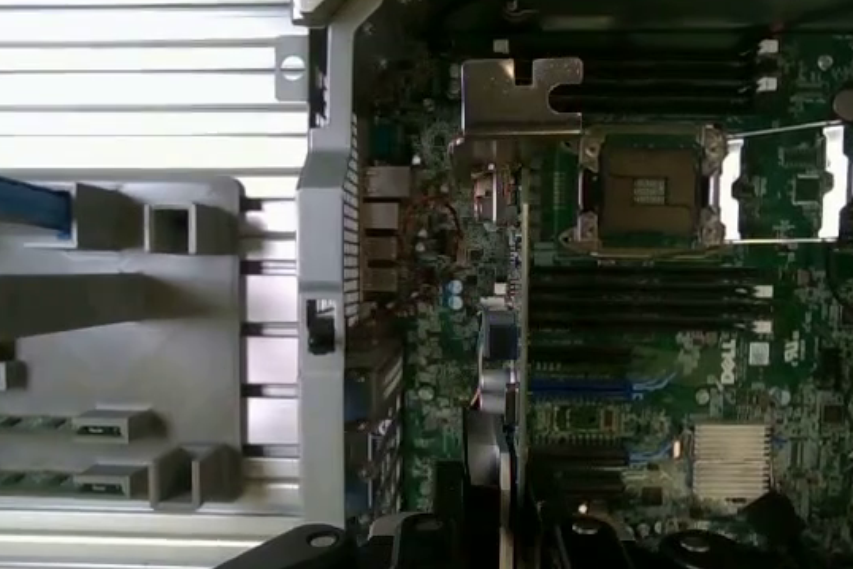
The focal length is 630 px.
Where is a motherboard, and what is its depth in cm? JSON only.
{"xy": [684, 257], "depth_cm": 36.2}
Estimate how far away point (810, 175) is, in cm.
35.7
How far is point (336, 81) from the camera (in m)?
0.23
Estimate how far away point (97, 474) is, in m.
0.38
